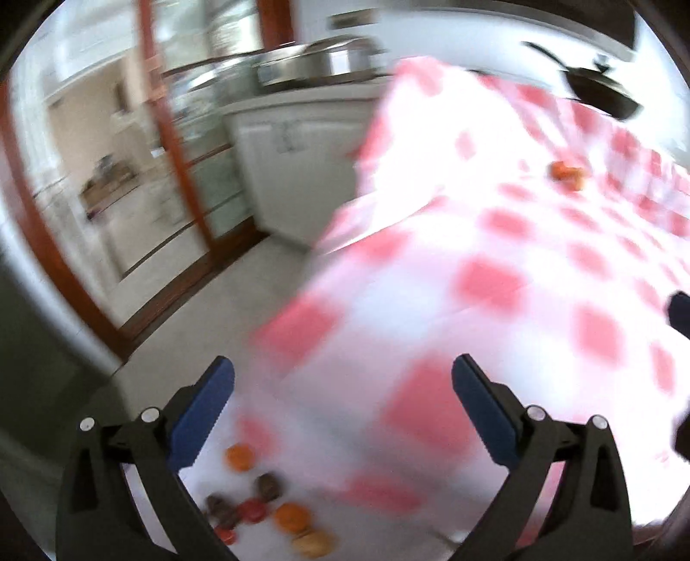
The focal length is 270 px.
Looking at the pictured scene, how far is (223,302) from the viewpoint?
3.921ft

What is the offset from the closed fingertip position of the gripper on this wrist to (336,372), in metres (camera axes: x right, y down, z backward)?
(-0.004, 0.019, -0.025)

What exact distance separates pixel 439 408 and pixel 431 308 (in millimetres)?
75

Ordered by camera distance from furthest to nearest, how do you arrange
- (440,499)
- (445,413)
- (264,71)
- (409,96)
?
(264,71), (409,96), (445,413), (440,499)

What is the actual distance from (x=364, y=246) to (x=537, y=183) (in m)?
0.359

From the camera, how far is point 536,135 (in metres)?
0.369

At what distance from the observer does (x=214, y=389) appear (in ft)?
0.289

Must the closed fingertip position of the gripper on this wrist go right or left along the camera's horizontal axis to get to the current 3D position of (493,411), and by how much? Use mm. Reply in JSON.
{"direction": "right", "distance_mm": 50}

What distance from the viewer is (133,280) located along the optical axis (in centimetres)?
140.3

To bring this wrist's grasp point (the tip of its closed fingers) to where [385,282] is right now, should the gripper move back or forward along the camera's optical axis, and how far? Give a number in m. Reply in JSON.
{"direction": "forward", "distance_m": 0.075}

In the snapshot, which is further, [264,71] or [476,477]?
[264,71]

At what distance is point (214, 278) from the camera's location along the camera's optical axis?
132.7 cm

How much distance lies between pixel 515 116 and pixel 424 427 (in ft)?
1.889

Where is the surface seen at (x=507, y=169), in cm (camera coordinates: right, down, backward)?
(26.8, -18.8, -34.6)

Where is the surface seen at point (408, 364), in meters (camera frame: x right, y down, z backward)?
(0.040, 0.050, -0.156)

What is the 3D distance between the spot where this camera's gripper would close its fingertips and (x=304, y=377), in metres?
0.041

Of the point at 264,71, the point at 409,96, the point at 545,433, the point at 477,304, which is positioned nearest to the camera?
the point at 545,433

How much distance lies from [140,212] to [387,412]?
2827 mm

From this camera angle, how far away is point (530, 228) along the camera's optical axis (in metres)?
0.247

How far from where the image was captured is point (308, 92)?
0.658m

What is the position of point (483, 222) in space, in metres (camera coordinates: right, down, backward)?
(0.154, -0.068, -0.258)

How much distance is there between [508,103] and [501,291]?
46.5 centimetres

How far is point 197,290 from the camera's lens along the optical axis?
50.10 inches

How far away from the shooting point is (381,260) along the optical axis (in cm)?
22.3

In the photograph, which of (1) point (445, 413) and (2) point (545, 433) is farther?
(1) point (445, 413)

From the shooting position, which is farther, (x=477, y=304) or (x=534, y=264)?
(x=534, y=264)

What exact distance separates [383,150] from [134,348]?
4.736 feet
